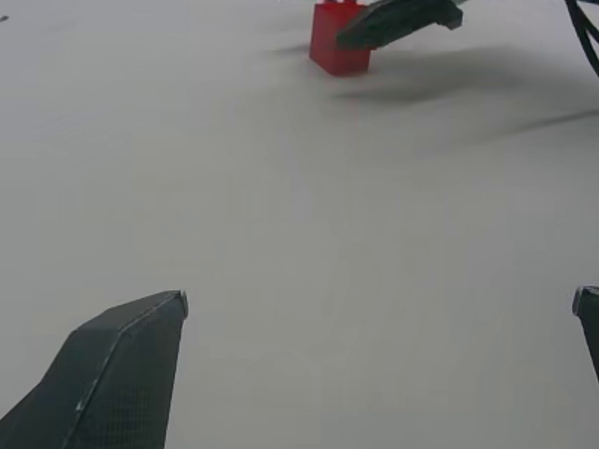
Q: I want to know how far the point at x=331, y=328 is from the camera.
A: 20.4 centimetres
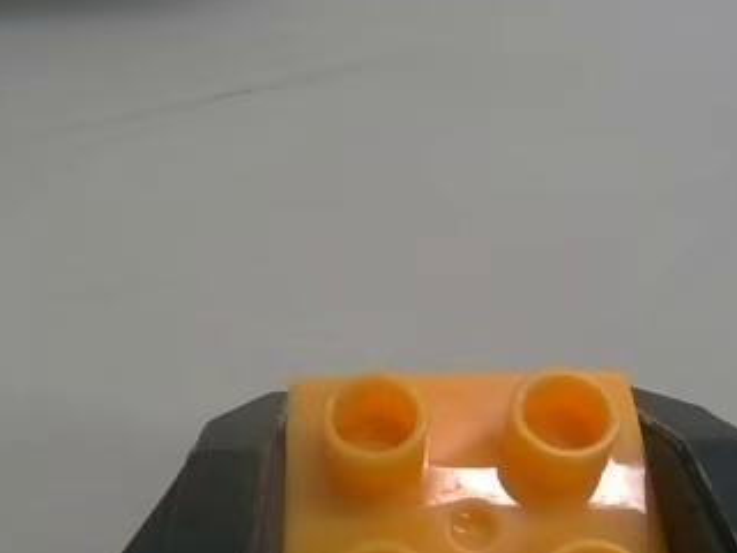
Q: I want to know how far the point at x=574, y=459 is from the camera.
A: 7.4 centimetres
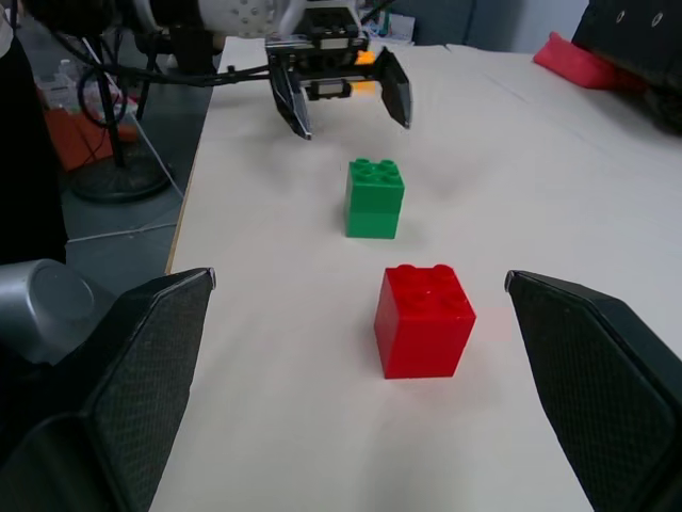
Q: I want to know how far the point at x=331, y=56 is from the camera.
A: 30.2 centimetres
